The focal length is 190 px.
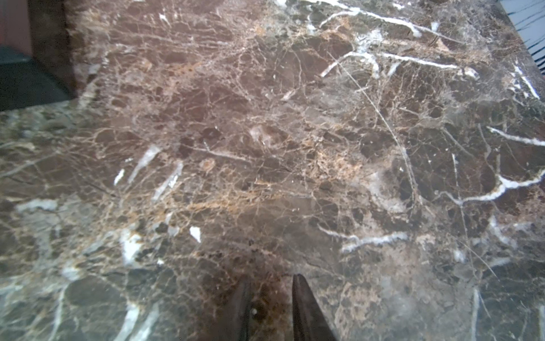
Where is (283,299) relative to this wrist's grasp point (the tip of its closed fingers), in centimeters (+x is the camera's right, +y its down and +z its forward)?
(0.7, 1.1, 0.6)

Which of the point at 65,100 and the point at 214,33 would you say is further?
the point at 214,33

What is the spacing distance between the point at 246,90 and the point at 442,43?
20.8 centimetres

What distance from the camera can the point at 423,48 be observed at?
0.599 ft

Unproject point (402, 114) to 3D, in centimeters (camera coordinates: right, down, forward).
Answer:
(10.7, -4.6, 15.4)

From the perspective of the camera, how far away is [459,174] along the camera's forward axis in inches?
5.84

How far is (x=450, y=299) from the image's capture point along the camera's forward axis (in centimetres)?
11.9

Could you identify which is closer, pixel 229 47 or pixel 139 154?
pixel 139 154

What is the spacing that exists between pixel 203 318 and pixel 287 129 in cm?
11.0

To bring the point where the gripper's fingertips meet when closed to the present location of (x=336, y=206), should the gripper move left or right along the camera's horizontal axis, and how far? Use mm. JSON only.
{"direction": "right", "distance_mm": 42}

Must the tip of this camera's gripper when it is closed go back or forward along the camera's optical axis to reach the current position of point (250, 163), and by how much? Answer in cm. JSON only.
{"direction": "forward", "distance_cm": 2.3}

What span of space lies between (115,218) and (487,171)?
26.4 cm

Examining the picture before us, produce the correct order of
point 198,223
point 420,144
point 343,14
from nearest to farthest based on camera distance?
point 198,223
point 420,144
point 343,14

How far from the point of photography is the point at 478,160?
156 millimetres

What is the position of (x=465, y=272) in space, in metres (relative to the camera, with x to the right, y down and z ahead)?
(0.130, 0.060, 0.126)

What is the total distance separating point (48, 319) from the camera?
0.08m

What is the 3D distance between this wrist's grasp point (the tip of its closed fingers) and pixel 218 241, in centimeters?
3.4

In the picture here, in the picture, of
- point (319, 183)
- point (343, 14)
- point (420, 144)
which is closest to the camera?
point (319, 183)

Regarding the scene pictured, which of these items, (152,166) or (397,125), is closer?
(152,166)

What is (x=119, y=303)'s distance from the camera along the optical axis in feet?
0.29

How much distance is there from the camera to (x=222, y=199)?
10.9 centimetres

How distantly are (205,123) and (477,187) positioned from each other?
208 mm

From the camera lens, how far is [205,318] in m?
0.09

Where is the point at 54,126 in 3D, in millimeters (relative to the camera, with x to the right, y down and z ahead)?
(-117, -25, 103)

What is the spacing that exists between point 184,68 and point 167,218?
0.303 ft

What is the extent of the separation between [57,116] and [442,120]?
0.27 m

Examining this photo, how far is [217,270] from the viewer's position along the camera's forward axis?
0.325 ft
